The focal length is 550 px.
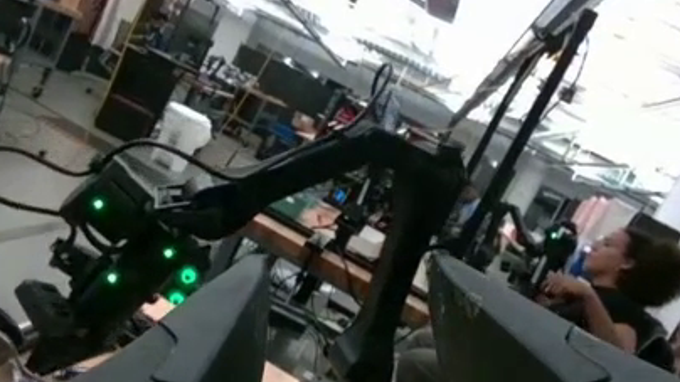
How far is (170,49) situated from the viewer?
5198 mm

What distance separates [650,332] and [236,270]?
211.9cm

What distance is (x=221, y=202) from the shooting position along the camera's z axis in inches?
21.17

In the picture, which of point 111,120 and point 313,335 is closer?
point 313,335

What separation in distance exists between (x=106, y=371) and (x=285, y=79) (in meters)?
5.313

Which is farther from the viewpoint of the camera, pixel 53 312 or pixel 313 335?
pixel 313 335

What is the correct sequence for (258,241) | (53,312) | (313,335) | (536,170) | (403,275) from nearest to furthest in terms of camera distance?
1. (53,312)
2. (403,275)
3. (258,241)
4. (313,335)
5. (536,170)

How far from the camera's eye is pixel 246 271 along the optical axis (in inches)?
3.72

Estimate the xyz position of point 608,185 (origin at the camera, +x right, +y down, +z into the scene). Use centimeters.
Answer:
(229.5, -4.4, 482.0)

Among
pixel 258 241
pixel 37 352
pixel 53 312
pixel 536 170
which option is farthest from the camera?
pixel 536 170

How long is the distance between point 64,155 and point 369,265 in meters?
3.145

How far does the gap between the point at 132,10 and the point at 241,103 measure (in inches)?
55.77

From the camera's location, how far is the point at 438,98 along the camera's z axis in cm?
520.2

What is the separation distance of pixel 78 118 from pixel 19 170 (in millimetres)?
1850

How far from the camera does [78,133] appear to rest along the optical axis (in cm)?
474.8

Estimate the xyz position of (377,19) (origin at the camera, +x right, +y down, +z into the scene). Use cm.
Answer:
(34.7, -161.9, 516.6)

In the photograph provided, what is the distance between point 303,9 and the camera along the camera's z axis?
205.41 inches

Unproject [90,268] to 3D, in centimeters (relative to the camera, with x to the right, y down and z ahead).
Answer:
(-25.6, 7.9, 54.0)

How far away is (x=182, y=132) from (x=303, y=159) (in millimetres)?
4862

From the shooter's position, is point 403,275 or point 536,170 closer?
point 403,275

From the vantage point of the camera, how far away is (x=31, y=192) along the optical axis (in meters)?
3.215

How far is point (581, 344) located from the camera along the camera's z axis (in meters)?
0.071

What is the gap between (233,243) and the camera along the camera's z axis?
185.4 cm
